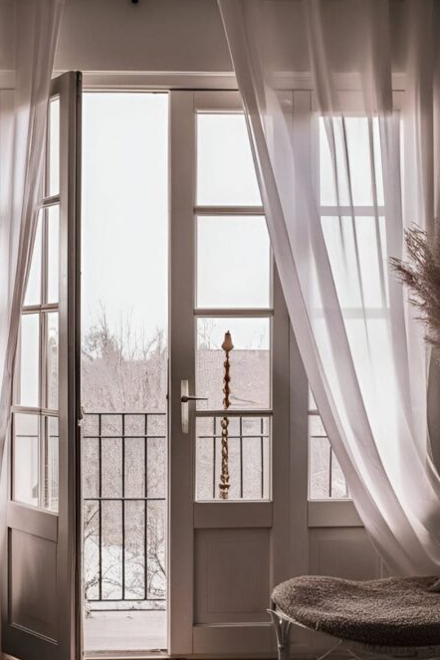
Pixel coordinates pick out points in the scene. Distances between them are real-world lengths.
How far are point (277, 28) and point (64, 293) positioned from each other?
1355 millimetres

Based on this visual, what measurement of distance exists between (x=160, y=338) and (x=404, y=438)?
2400mm

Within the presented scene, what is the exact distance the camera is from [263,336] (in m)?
3.83

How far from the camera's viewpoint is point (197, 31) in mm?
3790

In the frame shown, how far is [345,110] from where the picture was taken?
12.2 ft

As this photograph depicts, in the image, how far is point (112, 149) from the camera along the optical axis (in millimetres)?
5473

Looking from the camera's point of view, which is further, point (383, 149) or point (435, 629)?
point (383, 149)

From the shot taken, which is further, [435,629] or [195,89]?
[195,89]

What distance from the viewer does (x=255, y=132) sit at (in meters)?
3.63

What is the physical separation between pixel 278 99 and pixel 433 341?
1.13m

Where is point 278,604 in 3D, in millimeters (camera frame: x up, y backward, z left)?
(-932, -3097, -198)

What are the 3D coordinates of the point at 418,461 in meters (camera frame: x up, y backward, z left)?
(-0.51, -3.57, -0.76)

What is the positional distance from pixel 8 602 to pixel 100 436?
161 cm

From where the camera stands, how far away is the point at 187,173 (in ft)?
12.5

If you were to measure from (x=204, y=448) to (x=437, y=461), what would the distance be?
37.2 inches

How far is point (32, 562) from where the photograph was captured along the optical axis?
354cm

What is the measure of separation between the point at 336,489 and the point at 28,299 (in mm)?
1486

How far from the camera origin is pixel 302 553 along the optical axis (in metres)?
3.76

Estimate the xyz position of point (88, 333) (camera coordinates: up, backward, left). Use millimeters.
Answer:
(-25, -5631, 810)

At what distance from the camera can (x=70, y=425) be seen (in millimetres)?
3379
